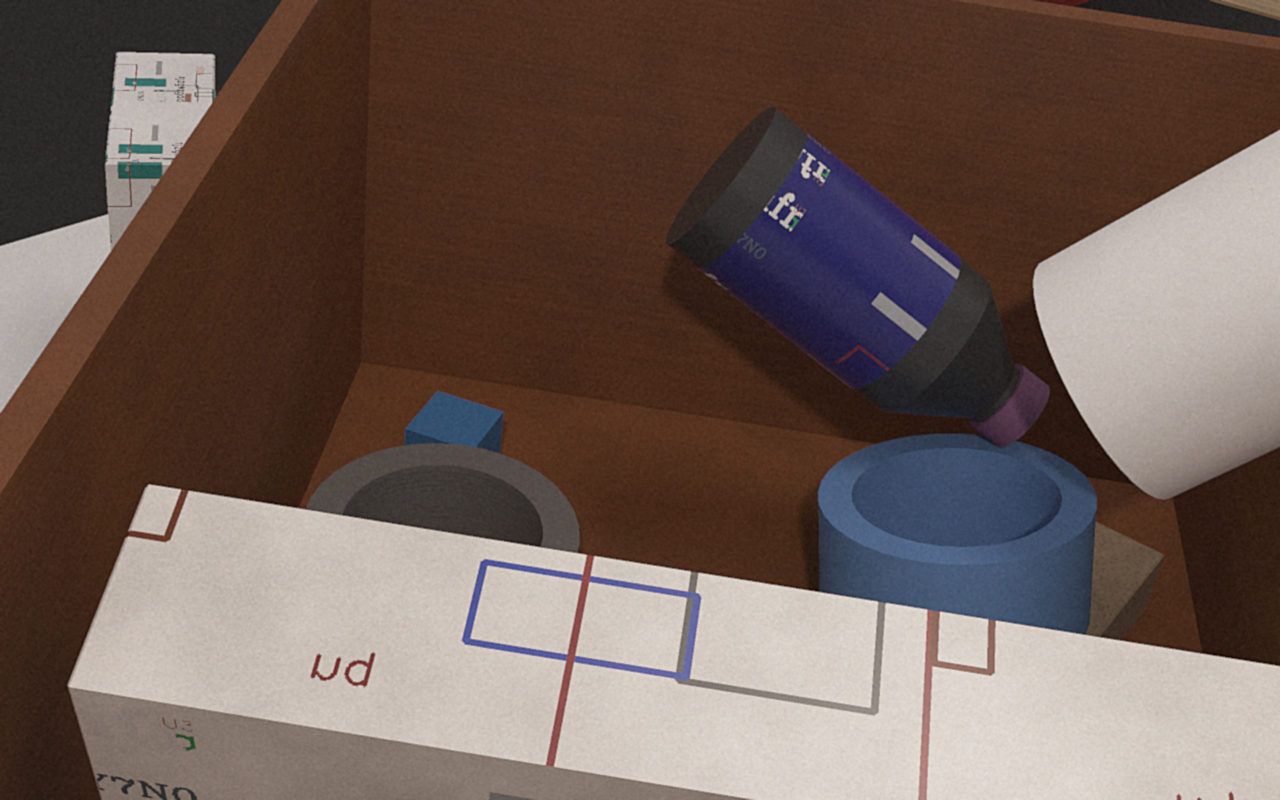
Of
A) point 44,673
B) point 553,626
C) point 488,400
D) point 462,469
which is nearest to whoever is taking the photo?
point 553,626

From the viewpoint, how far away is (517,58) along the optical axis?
77.0 cm

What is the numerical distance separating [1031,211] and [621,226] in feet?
0.570

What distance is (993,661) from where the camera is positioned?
1.469ft

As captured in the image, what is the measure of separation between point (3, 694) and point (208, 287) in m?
0.168

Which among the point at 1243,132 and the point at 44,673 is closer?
the point at 44,673

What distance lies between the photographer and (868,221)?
26.44 inches

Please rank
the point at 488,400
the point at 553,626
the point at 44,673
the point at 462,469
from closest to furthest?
the point at 553,626
the point at 44,673
the point at 462,469
the point at 488,400

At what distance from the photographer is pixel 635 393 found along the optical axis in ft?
2.821

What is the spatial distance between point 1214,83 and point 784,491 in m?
0.247

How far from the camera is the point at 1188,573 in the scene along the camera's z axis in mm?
806

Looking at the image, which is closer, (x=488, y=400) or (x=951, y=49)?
(x=951, y=49)

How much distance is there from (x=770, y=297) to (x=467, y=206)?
0.619ft

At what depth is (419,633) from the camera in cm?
44.0

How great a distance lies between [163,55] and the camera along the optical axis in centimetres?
77.5

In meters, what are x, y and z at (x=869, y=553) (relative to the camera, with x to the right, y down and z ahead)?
(0.080, 0.054, 0.656)

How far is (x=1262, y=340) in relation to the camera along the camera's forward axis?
1.868 ft

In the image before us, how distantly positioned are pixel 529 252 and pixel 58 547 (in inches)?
14.56

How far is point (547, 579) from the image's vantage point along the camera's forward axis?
17.82 inches

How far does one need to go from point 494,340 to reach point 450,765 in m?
0.440

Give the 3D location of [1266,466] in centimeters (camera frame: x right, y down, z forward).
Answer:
(24.1, 2.6, 72.1)

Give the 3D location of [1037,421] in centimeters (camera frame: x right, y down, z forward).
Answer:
(17.9, 1.0, 84.3)

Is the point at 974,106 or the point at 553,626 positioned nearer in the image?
the point at 553,626
